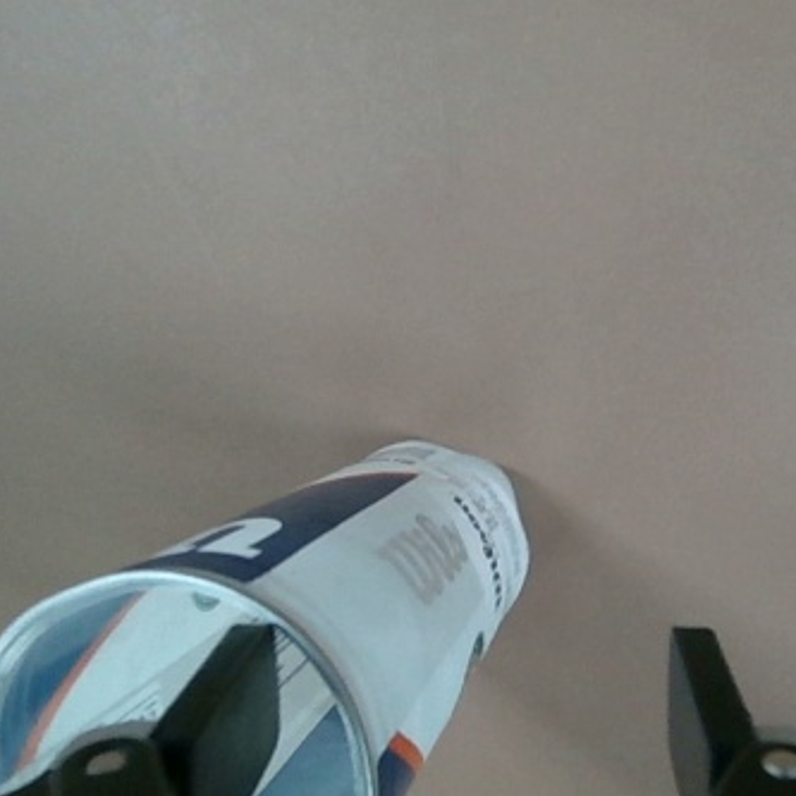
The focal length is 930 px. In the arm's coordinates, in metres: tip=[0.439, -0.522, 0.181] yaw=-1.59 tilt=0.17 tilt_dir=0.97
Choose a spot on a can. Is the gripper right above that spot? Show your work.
Can: pixel (386, 572)
Where the gripper would land: (571, 516)
Offset right in the image ≈ -0.025 m
Offset up in the image ≈ 0.015 m, after correcting for the viewing angle (in raw pixels, the point is below the landing spot)
Image right, in the arm's axes = (cos(yaw), sin(yaw)) = (cos(-1.59), sin(-1.59)) = (-0.019, -1.000)
Image up, in the arm's axes = (-sin(yaw), cos(yaw)) = (1.000, -0.019)
Move = offset right · image right + offset up · image up = -0.025 · (-0.019, -1.000) + 0.015 · (1.000, -0.019) = (0.015, 0.025) m
Target = tip + move = (0.439, -0.522) + (0.015, 0.025) = (0.454, -0.497) m
Distance to move = √(0.015² + 0.025²) = 0.029 m
Lined up (within 0.02 m)? 0.029 ≥ 0.02, so no
